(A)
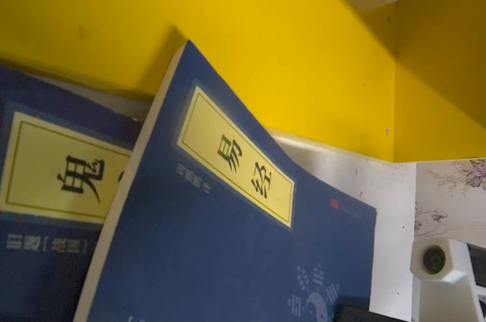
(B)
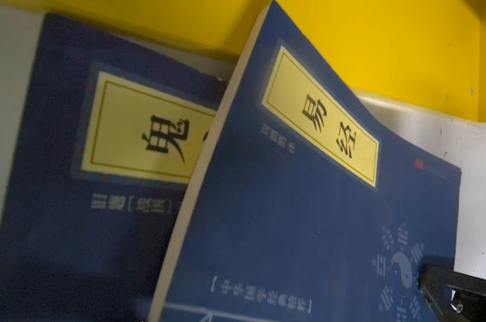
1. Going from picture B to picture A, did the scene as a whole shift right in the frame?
no
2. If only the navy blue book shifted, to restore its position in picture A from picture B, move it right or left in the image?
left
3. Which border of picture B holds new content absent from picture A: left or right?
left
